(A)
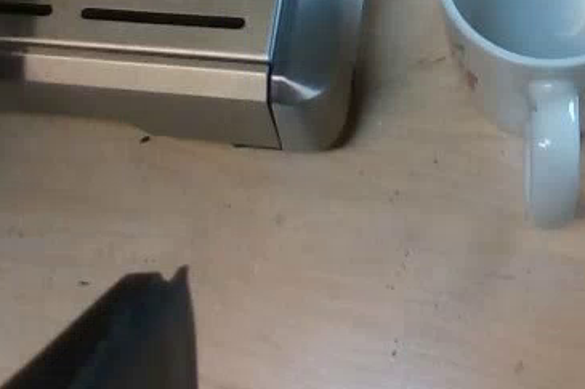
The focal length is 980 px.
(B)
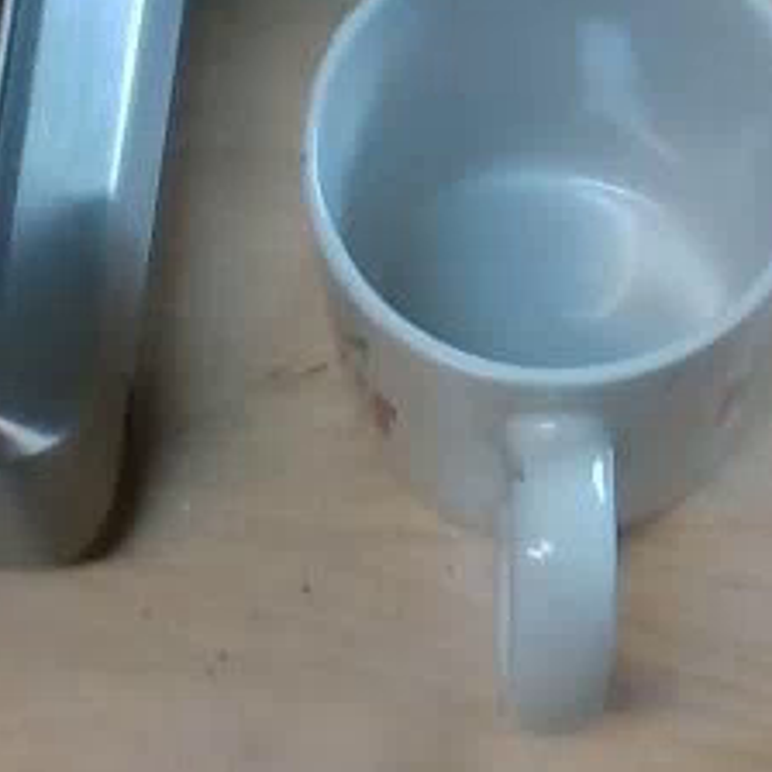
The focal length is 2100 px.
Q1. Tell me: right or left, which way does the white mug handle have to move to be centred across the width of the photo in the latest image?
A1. left

